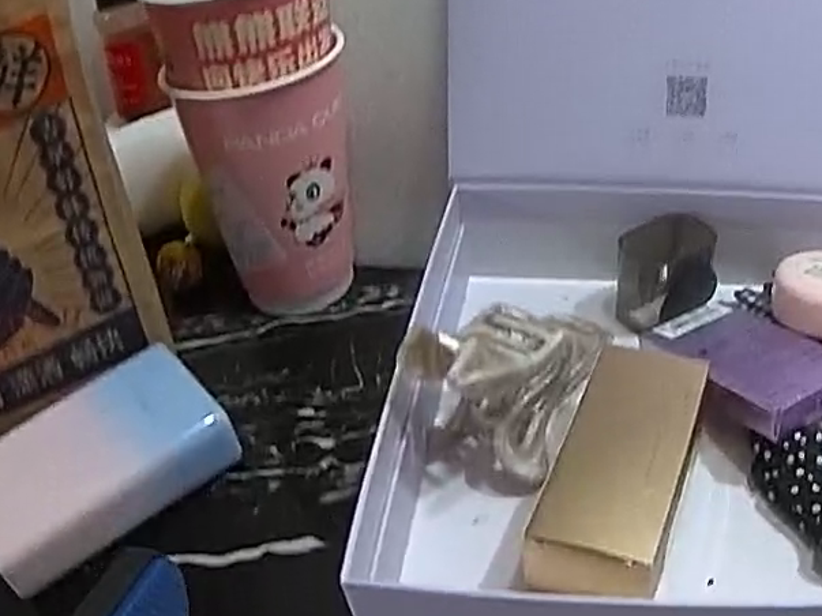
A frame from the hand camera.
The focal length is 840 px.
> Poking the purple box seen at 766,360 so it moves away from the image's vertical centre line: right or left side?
left
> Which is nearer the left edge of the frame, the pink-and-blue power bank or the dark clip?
the pink-and-blue power bank
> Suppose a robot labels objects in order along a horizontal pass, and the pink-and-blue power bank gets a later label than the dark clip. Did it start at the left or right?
right
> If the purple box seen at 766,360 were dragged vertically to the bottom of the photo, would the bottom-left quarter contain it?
no
